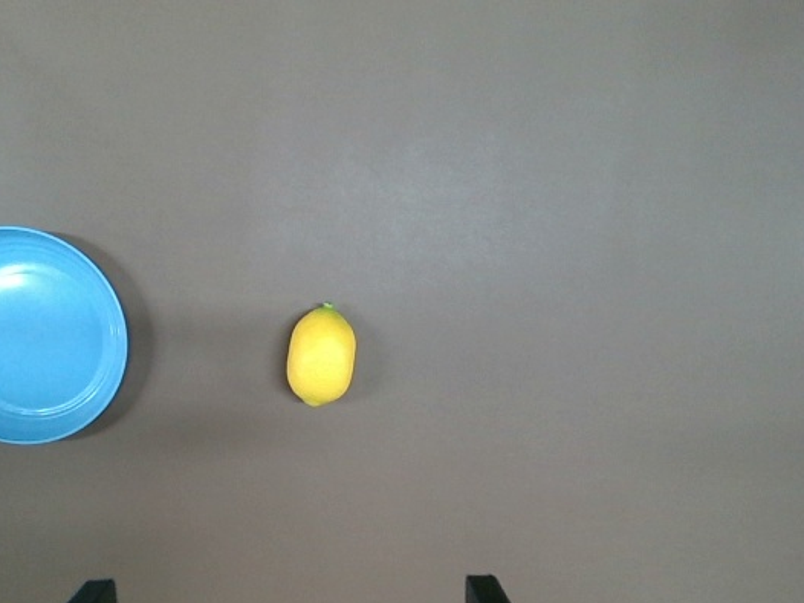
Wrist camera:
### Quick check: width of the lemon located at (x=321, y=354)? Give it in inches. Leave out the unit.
2.4

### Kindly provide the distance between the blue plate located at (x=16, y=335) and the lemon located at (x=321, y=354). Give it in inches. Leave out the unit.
11.4

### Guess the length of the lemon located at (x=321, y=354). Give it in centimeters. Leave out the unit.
8.8

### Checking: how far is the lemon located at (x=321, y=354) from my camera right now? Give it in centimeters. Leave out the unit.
50.6

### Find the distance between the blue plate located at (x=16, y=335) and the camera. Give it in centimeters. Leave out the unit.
54.9

